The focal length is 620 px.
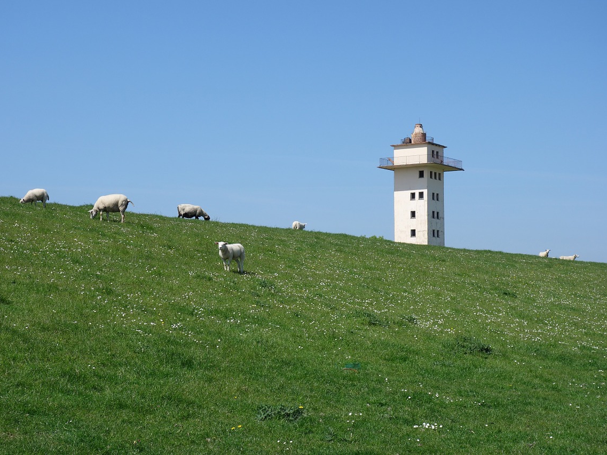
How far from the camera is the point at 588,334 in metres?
27.3

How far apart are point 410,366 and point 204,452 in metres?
8.94

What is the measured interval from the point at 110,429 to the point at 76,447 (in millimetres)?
1019

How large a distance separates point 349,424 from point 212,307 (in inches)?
335

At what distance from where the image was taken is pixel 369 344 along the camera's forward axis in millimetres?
20542

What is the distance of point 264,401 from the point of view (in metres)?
14.8

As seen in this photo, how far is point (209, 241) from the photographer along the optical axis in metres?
33.9

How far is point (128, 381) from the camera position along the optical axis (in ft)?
47.6

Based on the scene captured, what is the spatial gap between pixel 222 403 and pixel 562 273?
1586 inches

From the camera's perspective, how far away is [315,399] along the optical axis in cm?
1550

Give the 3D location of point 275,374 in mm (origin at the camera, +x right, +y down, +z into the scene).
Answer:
(-752, 3987, 16632)

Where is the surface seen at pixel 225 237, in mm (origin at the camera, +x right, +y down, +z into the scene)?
(-4650, 609, 36635)

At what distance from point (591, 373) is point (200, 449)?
14895mm

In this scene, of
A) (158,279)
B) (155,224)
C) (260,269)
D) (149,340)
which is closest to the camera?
(149,340)

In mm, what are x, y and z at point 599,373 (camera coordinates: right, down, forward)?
(10072, 4976, 21041)

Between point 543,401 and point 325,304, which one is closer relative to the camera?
point 543,401

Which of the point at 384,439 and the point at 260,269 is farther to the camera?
the point at 260,269

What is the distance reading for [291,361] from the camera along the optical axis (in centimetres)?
1764

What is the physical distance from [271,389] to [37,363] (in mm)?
5642

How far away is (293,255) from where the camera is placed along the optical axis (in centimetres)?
3543

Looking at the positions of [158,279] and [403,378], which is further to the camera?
[158,279]

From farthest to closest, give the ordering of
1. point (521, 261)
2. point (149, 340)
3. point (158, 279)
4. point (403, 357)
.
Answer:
point (521, 261)
point (158, 279)
point (403, 357)
point (149, 340)

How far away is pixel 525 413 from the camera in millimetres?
16273
